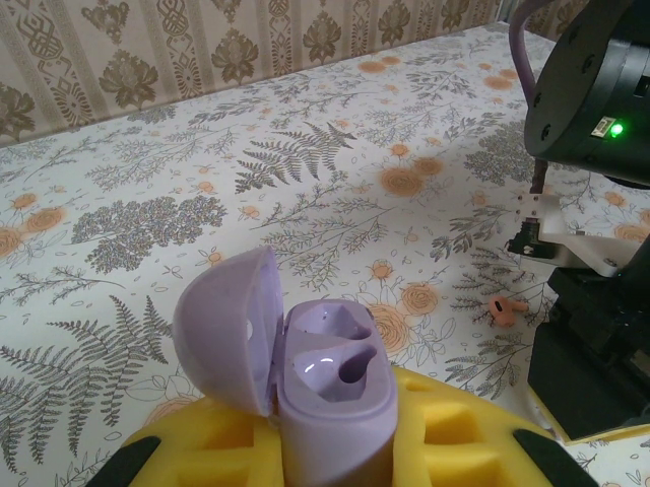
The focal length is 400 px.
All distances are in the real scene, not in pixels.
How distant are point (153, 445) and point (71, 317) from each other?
0.273 m

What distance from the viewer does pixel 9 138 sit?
1.506ft

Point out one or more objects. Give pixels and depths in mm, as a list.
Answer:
- lid [225, 327]: 66 mm
- coral-pink earbud [504, 307]: 288 mm
- lilac charging case [325, 376]: 76 mm

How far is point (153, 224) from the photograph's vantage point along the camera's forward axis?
1.153 feet

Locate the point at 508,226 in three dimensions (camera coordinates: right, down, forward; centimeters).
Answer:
(16.5, -1.6, 36.2)

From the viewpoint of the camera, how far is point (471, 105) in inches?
20.27

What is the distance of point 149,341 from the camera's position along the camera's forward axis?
274mm

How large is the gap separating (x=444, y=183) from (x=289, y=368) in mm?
363

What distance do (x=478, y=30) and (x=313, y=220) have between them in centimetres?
56.6

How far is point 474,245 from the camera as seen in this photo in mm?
345

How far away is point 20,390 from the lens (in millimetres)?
249

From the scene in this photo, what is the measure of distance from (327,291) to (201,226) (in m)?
0.131

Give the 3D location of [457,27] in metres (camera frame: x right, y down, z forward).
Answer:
(0.242, -0.406, 0.736)

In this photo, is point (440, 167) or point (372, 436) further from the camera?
point (440, 167)

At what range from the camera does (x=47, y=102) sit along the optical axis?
0.457 metres

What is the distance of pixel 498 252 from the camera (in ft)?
1.117

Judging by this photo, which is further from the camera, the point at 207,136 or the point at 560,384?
the point at 207,136

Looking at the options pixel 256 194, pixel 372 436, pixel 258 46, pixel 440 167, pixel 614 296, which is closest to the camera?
pixel 372 436
